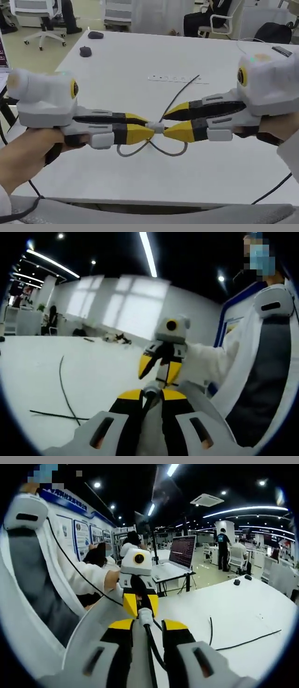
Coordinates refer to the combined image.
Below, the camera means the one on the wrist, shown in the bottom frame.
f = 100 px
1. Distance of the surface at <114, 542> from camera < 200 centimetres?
no
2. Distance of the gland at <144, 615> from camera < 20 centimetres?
yes
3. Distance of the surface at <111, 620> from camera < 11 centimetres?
no
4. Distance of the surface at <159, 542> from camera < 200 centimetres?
no
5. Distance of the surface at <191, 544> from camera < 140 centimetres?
yes
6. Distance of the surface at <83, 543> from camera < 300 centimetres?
yes
